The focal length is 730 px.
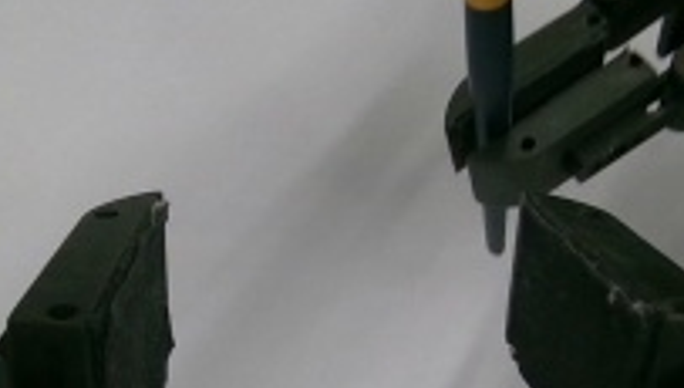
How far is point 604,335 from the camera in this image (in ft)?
0.272

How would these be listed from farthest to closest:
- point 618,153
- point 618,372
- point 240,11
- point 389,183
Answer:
point 240,11 > point 389,183 > point 618,153 > point 618,372

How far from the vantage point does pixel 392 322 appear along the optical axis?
0.233m

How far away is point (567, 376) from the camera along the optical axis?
3.58 inches

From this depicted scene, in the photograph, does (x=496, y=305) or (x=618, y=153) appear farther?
(x=496, y=305)

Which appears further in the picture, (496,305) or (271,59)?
(271,59)

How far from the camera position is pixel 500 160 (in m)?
0.153

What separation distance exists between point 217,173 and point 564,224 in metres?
0.167

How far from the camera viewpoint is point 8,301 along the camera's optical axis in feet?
0.665

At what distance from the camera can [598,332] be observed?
8.4 centimetres

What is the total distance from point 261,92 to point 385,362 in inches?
4.34

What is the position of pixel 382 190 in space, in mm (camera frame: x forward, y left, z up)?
(262, -14, 1)

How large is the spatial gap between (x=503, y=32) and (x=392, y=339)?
0.130 meters

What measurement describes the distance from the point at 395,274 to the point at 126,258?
0.163 meters

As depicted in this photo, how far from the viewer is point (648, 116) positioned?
158mm

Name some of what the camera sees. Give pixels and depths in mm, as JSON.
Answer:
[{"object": "pencil", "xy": [490, 1], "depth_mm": 115}]

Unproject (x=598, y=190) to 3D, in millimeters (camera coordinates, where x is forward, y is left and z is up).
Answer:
(290, -98, 1)

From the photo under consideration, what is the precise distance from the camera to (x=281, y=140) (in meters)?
0.263
